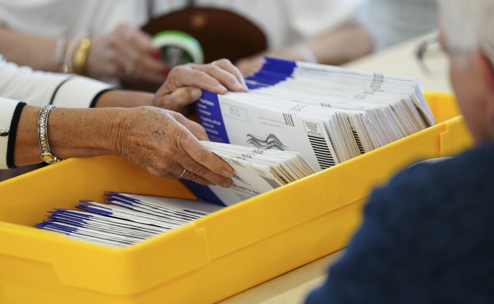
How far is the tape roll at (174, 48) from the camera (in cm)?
276.2
